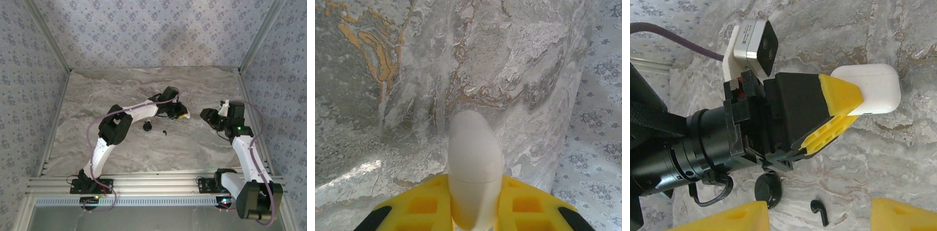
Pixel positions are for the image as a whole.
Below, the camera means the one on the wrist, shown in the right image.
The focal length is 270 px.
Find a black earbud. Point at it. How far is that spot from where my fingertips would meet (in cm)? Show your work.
Where the fingertips would meet: pixel (819, 212), depth: about 9.3 cm
Black earbud: pixel (823, 212), depth: about 30.8 cm
Ahead = object depth - fingertip depth = 30.8 - 9.3 = 21.5 cm
Right of the fingertips: about 0.6 cm
Down from the fingertips: about 8.2 cm
Distance = sqrt(ahead^2 + right^2 + down^2) = sqrt(21.5^2 + 0.6^2 + 8.2^2) = 23.0 cm
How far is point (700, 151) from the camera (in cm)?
20.4
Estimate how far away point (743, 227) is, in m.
0.071
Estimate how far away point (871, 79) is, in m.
0.220
